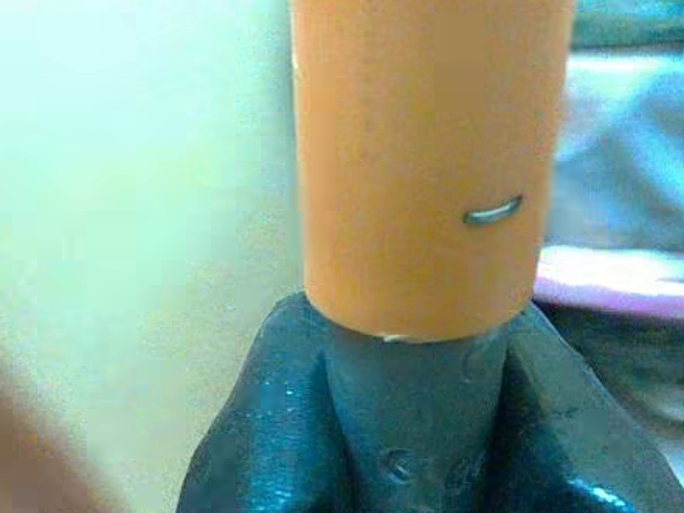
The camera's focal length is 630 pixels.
The spot at pixel <89, 450> sits 22 inches from the camera.
Taking depth into account, the spot at pixel <433, 205> and the spot at pixel <171, 53> are 22 inches apart.
The camera's distance to the spot at pixel <168, 165> comes out to 23 inches.
The z-distance from the camera to the spot at pixel <597, 148> is 25 inches.
Of the spot at pixel <382, 413> and the spot at pixel <72, 413>, the one sitting further away is the spot at pixel <72, 413>.
From the lens, the spot at pixel <171, 53> is about 22 inches away.
